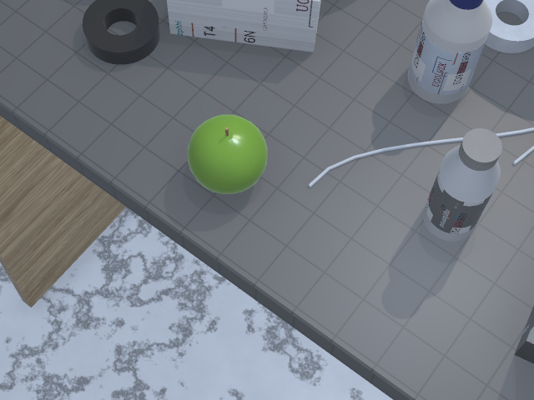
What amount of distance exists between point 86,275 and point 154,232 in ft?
0.47

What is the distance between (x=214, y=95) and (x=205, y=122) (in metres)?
0.08

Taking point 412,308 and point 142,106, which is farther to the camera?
point 142,106

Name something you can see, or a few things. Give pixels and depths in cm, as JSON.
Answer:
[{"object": "bottle", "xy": [463, 186], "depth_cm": 70.2}]

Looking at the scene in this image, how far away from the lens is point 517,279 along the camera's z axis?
766mm

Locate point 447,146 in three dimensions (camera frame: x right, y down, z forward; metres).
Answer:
(0.164, -0.049, 0.825)

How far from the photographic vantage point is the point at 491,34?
33.97 inches

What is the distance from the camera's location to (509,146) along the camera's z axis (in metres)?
0.83

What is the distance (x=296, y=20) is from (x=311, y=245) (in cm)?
21.0

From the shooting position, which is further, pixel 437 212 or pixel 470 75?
pixel 470 75

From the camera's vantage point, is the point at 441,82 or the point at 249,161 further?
the point at 441,82

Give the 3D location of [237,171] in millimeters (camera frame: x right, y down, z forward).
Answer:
(-24, -24, 750)

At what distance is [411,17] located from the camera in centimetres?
89.2

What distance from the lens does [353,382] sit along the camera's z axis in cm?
151.9

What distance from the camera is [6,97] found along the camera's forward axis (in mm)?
837

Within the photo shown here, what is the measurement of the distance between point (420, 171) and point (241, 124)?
0.559ft

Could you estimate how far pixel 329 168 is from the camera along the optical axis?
0.81m

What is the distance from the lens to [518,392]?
0.72 metres
